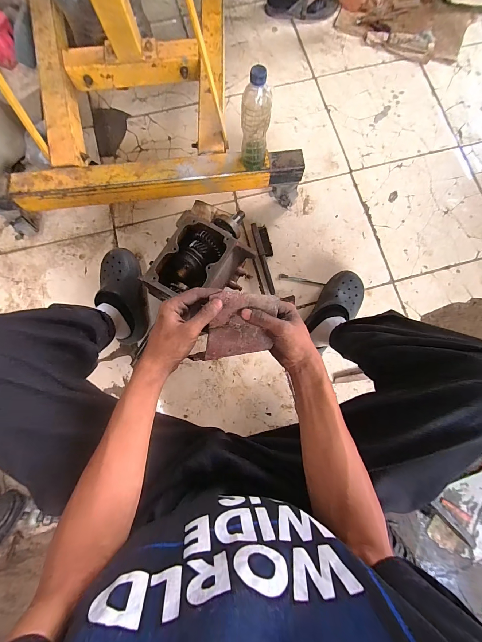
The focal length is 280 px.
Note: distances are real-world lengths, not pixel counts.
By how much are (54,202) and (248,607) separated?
931mm

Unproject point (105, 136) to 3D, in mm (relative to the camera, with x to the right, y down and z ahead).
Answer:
(-474, -647, 987)

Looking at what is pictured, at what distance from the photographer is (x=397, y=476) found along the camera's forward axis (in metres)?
0.383

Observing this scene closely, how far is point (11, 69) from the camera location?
1.020 meters

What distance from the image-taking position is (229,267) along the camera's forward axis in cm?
69.4

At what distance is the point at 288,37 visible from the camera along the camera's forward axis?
1049 millimetres

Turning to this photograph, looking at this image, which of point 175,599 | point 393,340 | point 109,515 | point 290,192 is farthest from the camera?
point 290,192

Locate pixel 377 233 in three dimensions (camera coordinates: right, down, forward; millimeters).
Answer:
(444, -284, 915)

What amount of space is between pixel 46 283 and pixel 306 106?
3.473 ft

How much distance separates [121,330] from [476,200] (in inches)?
46.62

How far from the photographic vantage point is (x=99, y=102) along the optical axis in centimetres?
100.5

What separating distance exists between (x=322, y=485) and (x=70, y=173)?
0.914m

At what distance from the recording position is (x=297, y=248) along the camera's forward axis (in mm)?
896

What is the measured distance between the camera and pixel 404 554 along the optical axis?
565mm

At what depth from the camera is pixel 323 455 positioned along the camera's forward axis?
1.207 feet

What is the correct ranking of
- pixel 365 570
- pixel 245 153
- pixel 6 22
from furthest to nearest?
pixel 6 22, pixel 245 153, pixel 365 570

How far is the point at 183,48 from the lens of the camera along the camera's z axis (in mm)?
861

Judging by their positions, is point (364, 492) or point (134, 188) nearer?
point (364, 492)

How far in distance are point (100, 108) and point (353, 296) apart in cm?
108.8

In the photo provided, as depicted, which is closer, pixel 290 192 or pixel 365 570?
pixel 365 570

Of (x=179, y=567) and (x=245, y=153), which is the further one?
(x=245, y=153)

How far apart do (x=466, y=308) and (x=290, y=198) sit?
2.081 ft

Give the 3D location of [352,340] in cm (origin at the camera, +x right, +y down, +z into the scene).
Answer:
(23.6, 4.1, 59.9)
